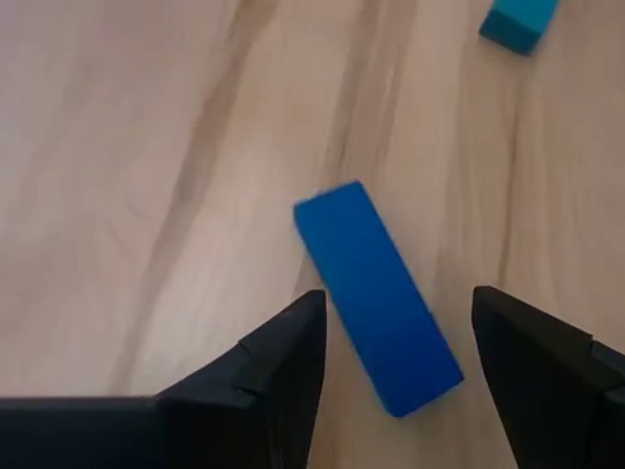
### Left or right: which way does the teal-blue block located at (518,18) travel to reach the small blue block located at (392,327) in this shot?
Left

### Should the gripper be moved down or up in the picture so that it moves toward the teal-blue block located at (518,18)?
Up

